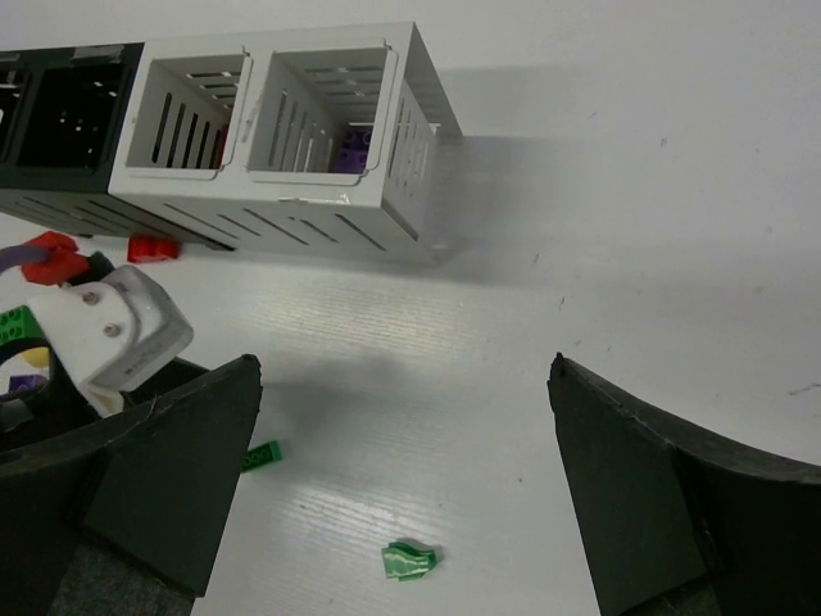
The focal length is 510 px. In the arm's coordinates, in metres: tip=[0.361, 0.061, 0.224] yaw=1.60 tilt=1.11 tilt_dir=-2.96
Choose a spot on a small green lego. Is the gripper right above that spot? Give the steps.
Small green lego: at (406, 564)
Where the gripper would land: (506, 395)
Offset right in the image ≈ -0.067 m
Offset up in the image ≈ -0.111 m
Image right, in the arm's axes = (cos(yaw), sin(yaw)) = (cos(1.60), sin(1.60)) = (-0.029, 1.000)
Image up, in the arm's axes = (-sin(yaw), cos(yaw)) = (-1.000, -0.029)
Move = offset right · image right + offset up · image up = -0.067 · (-0.029, 1.000) + (-0.111) · (-1.000, -0.029) = (0.113, -0.064) m
New position = tip + move = (0.361, 0.061) + (0.113, -0.064) = (0.474, -0.003) m
Length of the move = √(0.113² + (-0.064)²) = 0.130 m
Lined up (within 0.02 m)? 0.130 ≥ 0.02, so no
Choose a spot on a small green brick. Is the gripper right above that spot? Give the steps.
Small green brick: at (266, 454)
Where the gripper would land: (506, 395)
Offset right in the image ≈ -0.183 m
Offset up in the image ≈ -0.044 m
Image right, in the arm's axes = (cos(yaw), sin(yaw)) = (cos(1.60), sin(1.60)) = (-0.029, 1.000)
Image up, in the arm's axes = (-sin(yaw), cos(yaw)) = (-1.000, -0.029)
Move = offset right · image right + offset up · image up = -0.183 · (-0.029, 1.000) + (-0.044) · (-1.000, -0.029) = (0.049, -0.182) m
New position = tip + move = (0.361, 0.061) + (0.049, -0.182) = (0.410, -0.121) m
Length of the move = √(0.049² + (-0.182)²) = 0.188 m
Lined up (within 0.02 m)? 0.188 ≥ 0.02, so no
